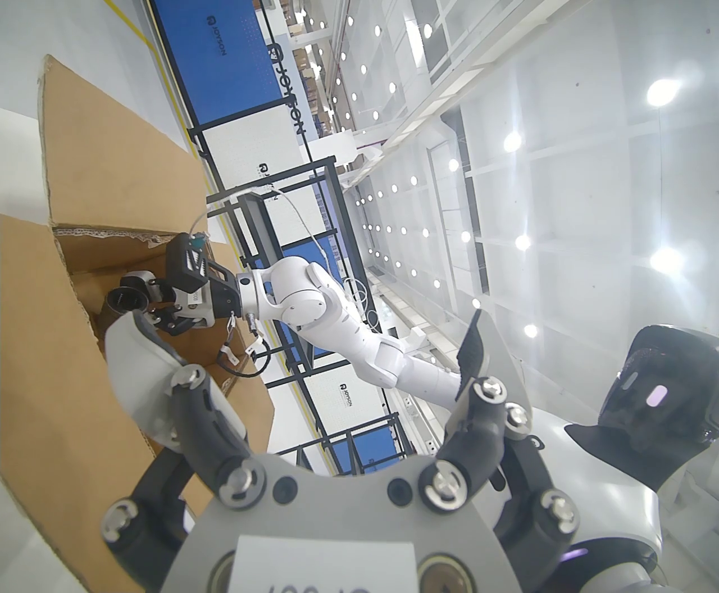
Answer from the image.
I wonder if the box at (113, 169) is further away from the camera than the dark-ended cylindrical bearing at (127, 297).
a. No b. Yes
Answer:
a. No
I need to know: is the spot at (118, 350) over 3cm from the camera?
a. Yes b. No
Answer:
a. Yes
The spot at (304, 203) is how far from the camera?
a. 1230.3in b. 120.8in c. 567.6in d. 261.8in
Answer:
b. 120.8in
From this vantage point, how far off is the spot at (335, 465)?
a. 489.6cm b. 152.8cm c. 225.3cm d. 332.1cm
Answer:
d. 332.1cm
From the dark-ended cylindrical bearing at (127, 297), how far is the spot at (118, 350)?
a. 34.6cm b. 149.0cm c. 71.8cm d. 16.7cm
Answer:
a. 34.6cm
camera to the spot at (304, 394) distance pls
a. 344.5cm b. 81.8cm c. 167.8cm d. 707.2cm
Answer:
a. 344.5cm
